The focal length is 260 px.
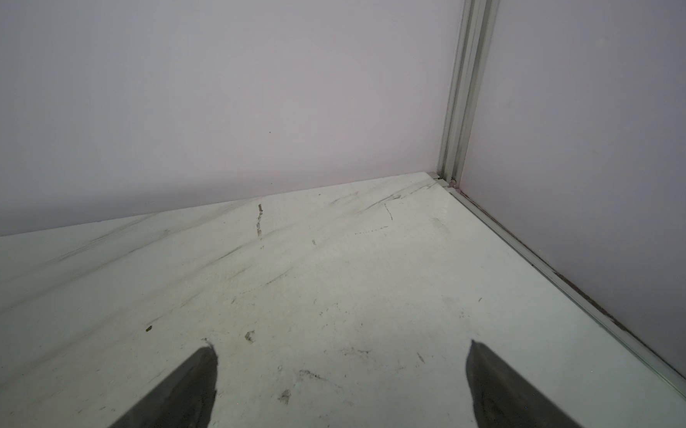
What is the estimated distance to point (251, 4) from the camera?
0.299 m

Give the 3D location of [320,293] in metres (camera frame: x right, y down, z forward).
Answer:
(-0.021, 0.072, 0.250)

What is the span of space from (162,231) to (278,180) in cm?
17.1

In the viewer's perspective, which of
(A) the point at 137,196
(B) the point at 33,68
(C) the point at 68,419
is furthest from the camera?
(A) the point at 137,196

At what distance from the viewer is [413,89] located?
40.1cm

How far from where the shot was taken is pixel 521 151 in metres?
0.346

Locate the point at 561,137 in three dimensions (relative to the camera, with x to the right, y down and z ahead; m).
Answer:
(0.246, -0.081, 0.296)

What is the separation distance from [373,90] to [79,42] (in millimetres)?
354

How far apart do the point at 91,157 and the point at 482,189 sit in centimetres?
56.8

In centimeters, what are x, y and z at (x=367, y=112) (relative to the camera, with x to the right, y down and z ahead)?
(3.8, -14.7, 40.0)

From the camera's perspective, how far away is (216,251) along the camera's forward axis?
29.9 cm

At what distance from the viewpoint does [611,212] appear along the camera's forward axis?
26.2 cm

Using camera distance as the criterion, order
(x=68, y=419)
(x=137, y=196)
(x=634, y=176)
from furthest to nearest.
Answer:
(x=137, y=196) > (x=634, y=176) > (x=68, y=419)

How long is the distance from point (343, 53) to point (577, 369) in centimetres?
38.6

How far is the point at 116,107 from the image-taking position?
31.5cm

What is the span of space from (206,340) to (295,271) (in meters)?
0.096

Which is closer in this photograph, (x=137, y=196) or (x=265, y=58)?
(x=265, y=58)

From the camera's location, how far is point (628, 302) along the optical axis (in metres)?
0.262

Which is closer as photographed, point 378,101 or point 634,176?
point 634,176

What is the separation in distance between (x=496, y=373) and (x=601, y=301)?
314 millimetres

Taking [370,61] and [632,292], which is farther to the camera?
[370,61]

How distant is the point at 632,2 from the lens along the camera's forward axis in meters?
0.222

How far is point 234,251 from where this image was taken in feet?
0.980
